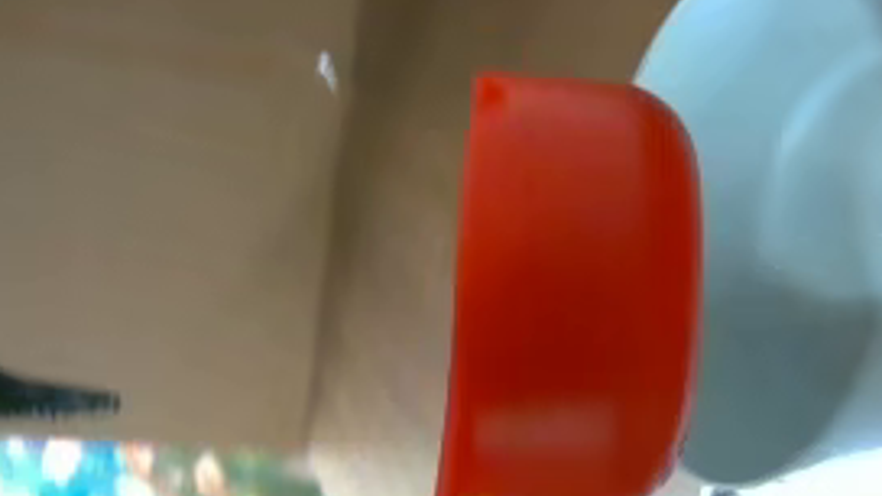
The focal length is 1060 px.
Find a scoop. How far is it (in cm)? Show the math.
Pixel: (575, 348)
Edge pixels: (454, 336), (696, 360)
Size in the image = √((696 − 454)² + (360 − 336)²) = 243 px
Physical size ≈ 2.6 cm
Distance = focal length × physical size / size in the image = 1060 × 2.6 / 243 = 11.3 cm
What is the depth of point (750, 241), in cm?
28.8
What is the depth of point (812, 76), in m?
0.27
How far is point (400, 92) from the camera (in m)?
0.85
